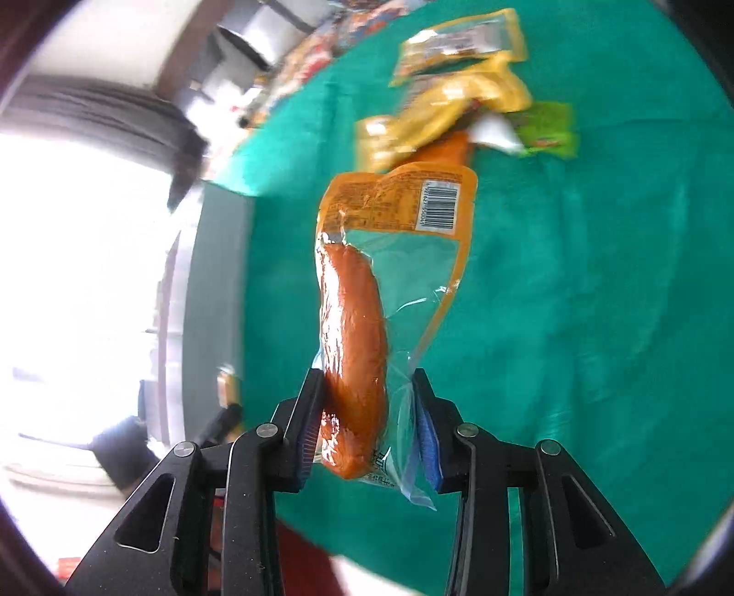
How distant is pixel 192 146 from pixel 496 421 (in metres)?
1.98

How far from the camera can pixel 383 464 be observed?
0.320 feet

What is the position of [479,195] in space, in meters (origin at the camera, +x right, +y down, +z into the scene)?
(0.086, -0.080, 0.186)

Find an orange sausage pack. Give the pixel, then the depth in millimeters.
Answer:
[363,321], 112 millimeters

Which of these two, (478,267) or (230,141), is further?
(230,141)

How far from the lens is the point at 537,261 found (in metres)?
0.15

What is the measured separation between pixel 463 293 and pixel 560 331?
72 mm

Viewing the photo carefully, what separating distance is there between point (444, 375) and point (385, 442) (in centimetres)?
9.8

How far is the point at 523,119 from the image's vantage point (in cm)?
16.2

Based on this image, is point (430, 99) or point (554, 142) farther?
point (430, 99)

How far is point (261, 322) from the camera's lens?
13.93 inches

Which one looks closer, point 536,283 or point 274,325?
point 536,283

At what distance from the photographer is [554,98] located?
0.14 metres

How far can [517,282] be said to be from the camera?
0.527 ft

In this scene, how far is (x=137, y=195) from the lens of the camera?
4.391 ft

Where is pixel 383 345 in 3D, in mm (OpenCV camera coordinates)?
(8, 17, 110)

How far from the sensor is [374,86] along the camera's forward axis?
11.52 inches

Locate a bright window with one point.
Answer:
(78, 257)

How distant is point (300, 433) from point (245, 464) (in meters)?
0.02

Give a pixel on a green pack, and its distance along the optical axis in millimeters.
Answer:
(546,131), 151 millimeters
